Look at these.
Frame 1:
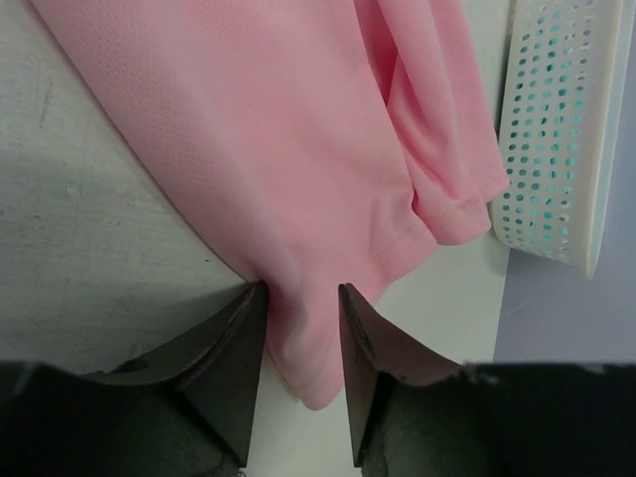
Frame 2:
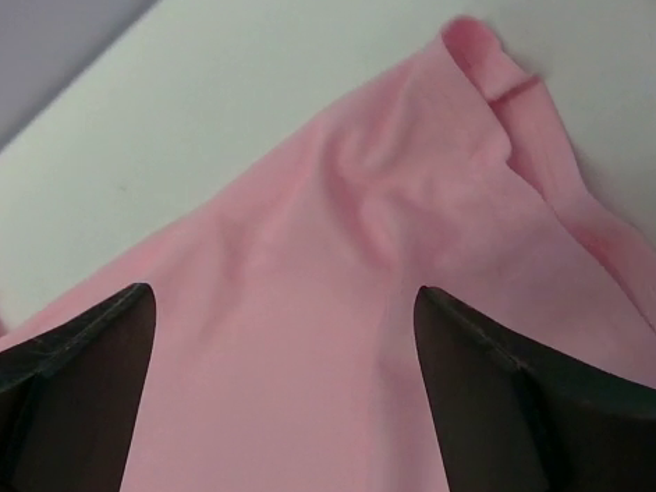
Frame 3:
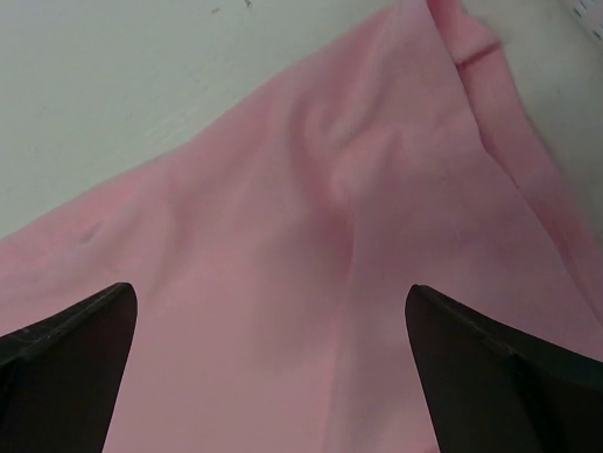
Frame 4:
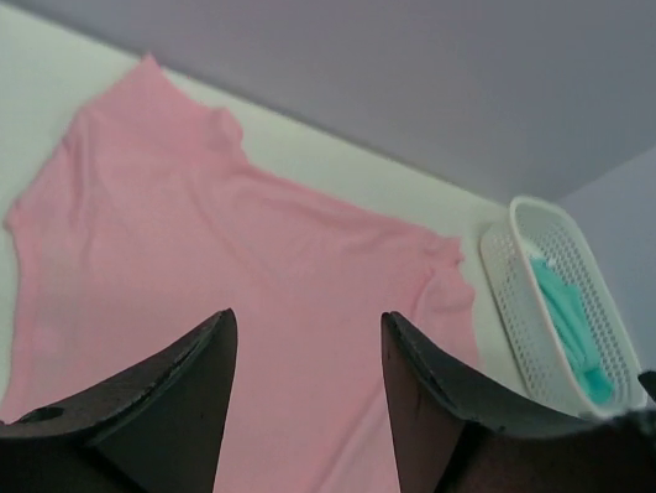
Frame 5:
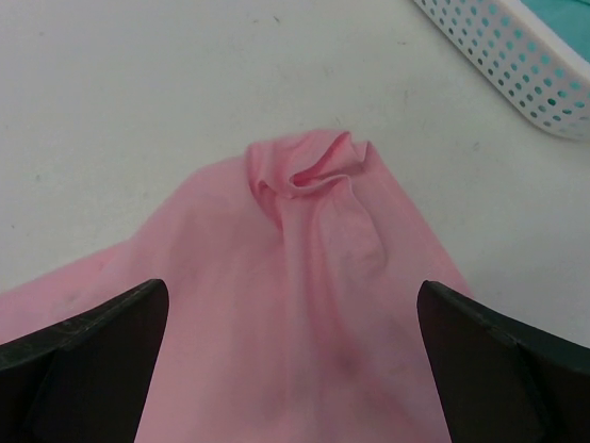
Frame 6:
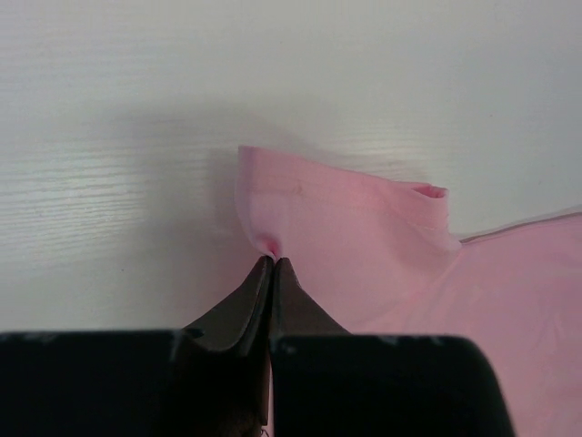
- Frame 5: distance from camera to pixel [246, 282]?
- About 28.6cm.
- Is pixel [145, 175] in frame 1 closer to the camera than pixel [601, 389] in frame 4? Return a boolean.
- True
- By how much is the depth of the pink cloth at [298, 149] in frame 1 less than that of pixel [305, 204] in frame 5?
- 13.8cm.
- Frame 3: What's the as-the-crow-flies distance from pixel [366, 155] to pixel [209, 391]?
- About 14.5cm.
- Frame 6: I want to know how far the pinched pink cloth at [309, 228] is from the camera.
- About 20.2cm.
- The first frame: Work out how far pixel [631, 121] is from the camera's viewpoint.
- About 47.9cm.
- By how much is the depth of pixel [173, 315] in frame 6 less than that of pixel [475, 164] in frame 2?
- 5.6cm.
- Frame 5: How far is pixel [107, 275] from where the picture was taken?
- About 28.9cm.
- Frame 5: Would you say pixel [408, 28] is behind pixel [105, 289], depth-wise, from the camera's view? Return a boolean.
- True
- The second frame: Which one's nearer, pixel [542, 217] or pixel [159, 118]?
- Pixel [542, 217].
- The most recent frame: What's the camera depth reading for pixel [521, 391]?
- About 27.9cm.
